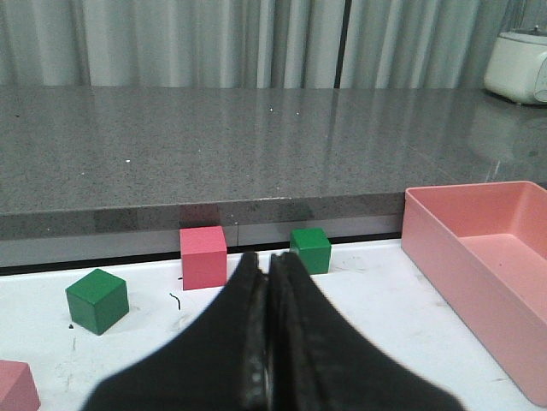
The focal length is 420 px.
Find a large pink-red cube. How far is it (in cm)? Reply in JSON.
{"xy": [203, 243], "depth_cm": 56.3}
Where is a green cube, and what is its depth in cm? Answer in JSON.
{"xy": [97, 297], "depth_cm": 47.7}
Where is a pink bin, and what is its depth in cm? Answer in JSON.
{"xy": [475, 237], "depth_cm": 71.8}
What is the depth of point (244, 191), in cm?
62.6
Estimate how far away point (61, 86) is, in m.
1.054
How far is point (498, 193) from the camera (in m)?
0.690
